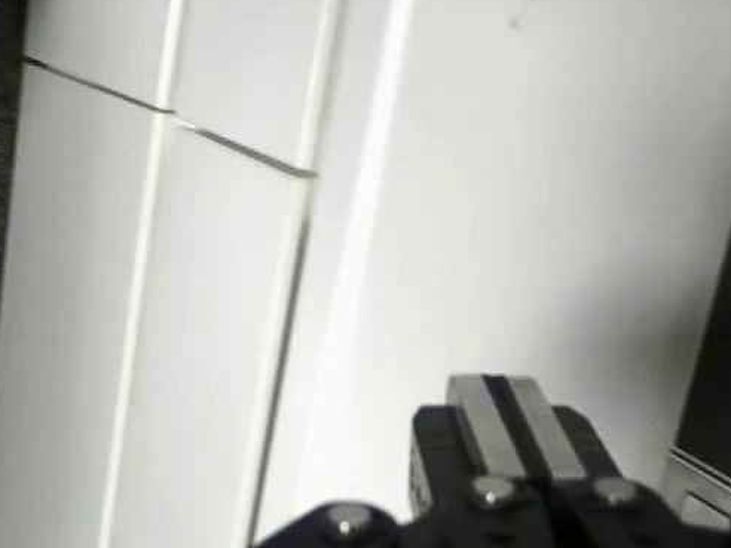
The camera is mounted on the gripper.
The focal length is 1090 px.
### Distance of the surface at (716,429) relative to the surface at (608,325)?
~54 millimetres

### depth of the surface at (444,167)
The surface at (444,167) sits about 307 millimetres away.

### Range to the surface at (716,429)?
Maybe 362 millimetres.

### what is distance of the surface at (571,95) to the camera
Depth: 319 millimetres.

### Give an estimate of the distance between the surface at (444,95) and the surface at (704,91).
About 91 millimetres apart.

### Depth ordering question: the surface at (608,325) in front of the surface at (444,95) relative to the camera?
No.

